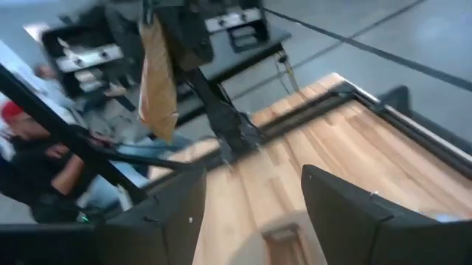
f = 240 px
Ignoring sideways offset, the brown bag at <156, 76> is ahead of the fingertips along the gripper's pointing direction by 2.3 in.
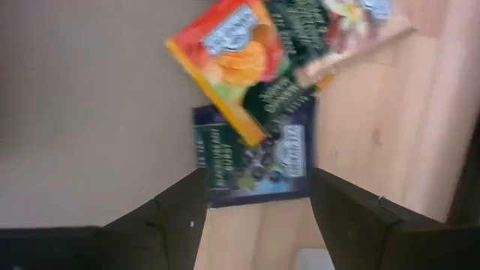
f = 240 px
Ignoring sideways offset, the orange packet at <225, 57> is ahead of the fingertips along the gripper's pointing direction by 1.9 in.
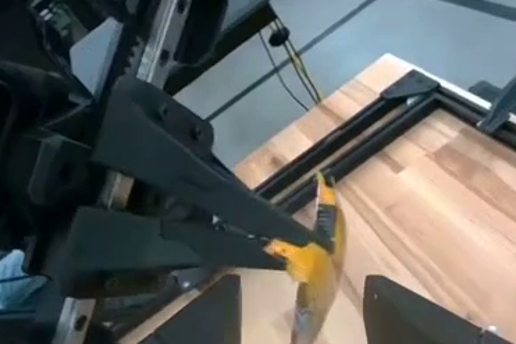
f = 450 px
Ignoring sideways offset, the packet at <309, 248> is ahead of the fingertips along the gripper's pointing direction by 1.2 in.
